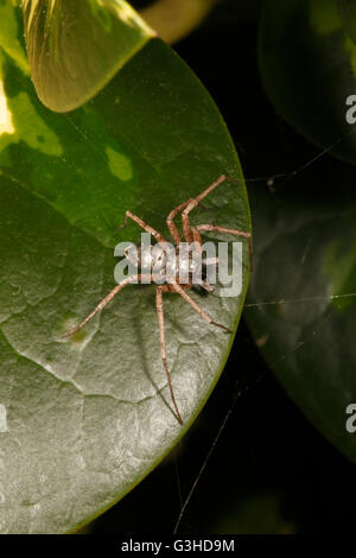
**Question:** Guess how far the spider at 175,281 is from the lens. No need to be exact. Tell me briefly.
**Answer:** Seen from the camera, the spider at 175,281 lies at a depth of 4 in.

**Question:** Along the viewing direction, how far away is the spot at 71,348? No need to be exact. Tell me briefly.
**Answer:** The z-distance from the camera to the spot at 71,348 is 3 in.

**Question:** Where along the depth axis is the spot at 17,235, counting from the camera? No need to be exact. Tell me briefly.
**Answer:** The spot at 17,235 has a depth from the camera of 3 in.

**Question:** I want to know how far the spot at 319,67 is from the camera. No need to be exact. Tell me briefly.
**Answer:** Seen from the camera, the spot at 319,67 lies at a depth of 4 in.

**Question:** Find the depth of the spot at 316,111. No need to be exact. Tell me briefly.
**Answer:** From where the picture was taken, the spot at 316,111 is about 4 in away.

